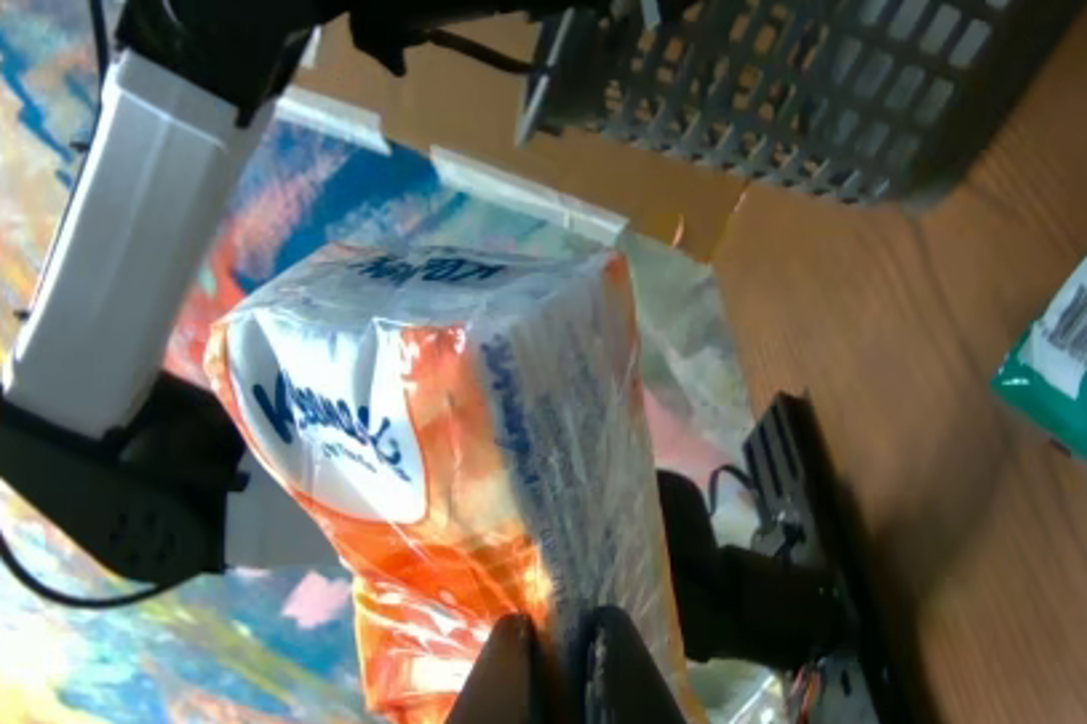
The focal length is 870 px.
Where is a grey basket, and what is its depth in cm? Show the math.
Pixel: (829, 81)
Edge pixels: (538, 48), (1048, 48)
Span in pixels = 1048 - 538 = 510 px
True span: about 30.5 cm
Distance = focal length * true span / span in pixels = 870 * 30.5 / 510 = 52.0 cm
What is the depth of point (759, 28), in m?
0.492
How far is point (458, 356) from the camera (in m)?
0.080
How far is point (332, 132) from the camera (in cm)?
96.0
